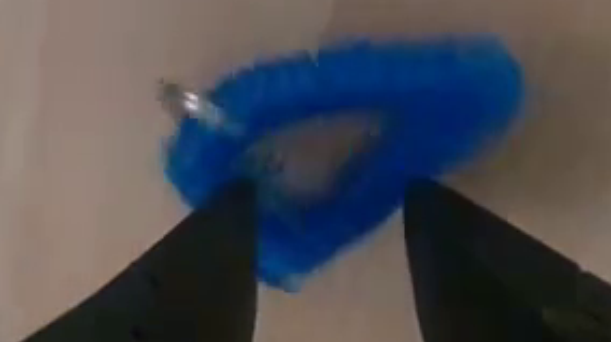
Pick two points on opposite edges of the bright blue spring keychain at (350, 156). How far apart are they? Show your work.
Physical size ≈ 5.6 cm
Endpoints: (183, 196), (512, 119)
Apparent size = √((512 - 183)² + (196 - 119)²) = 338 px
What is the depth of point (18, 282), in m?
0.148
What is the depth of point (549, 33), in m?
0.103
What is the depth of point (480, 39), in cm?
10.5
